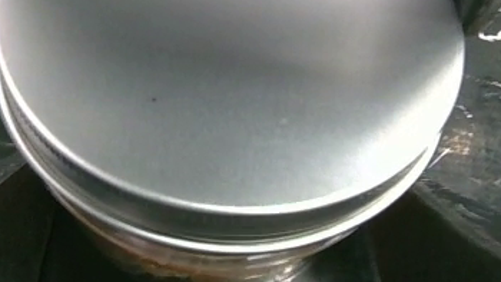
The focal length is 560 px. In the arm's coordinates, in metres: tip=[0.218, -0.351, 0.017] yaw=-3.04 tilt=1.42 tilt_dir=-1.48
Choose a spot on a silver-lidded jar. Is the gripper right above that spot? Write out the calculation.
Silver-lidded jar: pixel (231, 45)
Spot straight below the gripper: (211, 164)
Offset right in the image ≈ -0.001 m
Offset up in the image ≈ -0.007 m, after correcting for the viewing angle (in raw pixels, the point is above the landing spot)
Image right, in the arm's axes = (cos(yaw), sin(yaw)) = (cos(-3.04), sin(-3.04)) = (-0.995, -0.101)
Image up, in the arm's axes = (-sin(yaw), cos(yaw)) = (0.101, -0.995)
Move = offset right × image right + offset up × image up = -0.001 × (-0.995, -0.101) + (-0.007) × (0.101, -0.995) = (0.000, 0.007) m
New position = tip + move = (0.218, -0.351) + (0.000, 0.007) = (0.218, -0.344) m
Distance to move = √(0.000² + 0.007²) = 0.007 m
Lined up (within 0.02 m)? 0.007 < 0.02, so yes
